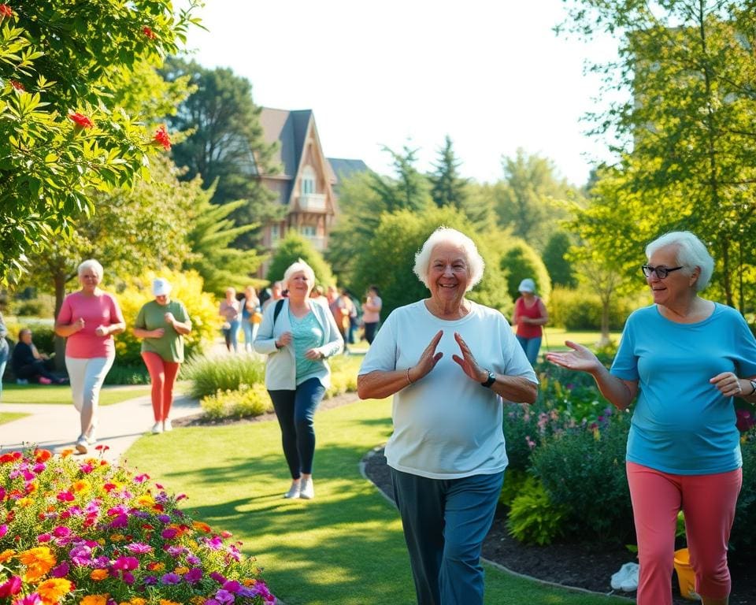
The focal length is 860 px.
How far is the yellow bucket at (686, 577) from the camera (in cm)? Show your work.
Edge pixels: (679, 549), (691, 600)
Physical size ≈ 31.4 cm
Apparent size = √((691 − 679)² + (600 − 549)²) = 52 px
Distance = focal length × physical size ÷ apparent size = 860 × 31.4 ÷ 52 = 519.3 cm
